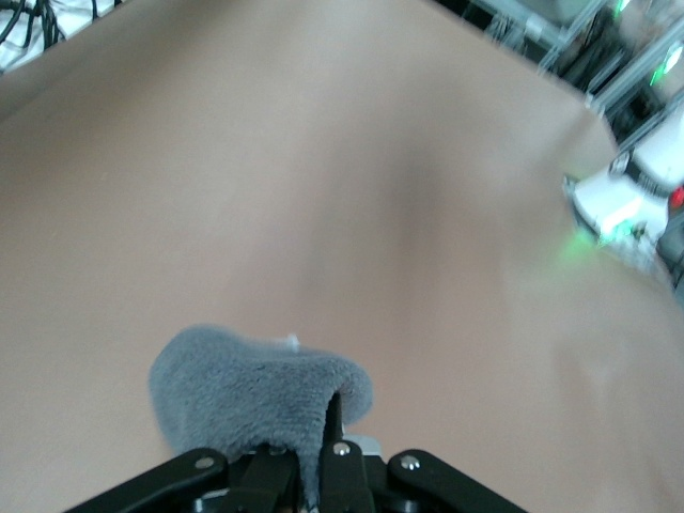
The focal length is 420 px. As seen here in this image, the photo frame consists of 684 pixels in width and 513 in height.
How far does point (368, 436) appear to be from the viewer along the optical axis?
17.16 inches

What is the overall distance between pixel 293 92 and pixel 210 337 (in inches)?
25.08

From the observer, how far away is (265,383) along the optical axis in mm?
145

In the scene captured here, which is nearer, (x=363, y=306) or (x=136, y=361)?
(x=136, y=361)

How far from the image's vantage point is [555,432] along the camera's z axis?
0.540 m

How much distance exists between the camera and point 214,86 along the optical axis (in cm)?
65.0

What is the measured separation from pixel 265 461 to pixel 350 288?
1.390ft

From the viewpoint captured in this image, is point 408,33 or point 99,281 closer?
point 99,281

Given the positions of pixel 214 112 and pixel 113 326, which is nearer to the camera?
pixel 113 326

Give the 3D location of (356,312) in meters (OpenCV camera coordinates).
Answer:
(0.014, 0.064, 0.517)

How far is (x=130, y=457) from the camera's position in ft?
1.126

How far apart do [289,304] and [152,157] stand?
259 mm

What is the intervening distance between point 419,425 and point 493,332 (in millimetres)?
202

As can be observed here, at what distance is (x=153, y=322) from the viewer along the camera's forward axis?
0.414 m

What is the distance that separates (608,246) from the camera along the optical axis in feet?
2.890

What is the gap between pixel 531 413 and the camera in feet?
1.782

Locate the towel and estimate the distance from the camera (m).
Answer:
[251, 401], 0.139 m

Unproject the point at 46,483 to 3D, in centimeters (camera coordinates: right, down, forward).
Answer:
(-22.7, 16.9, 31.3)
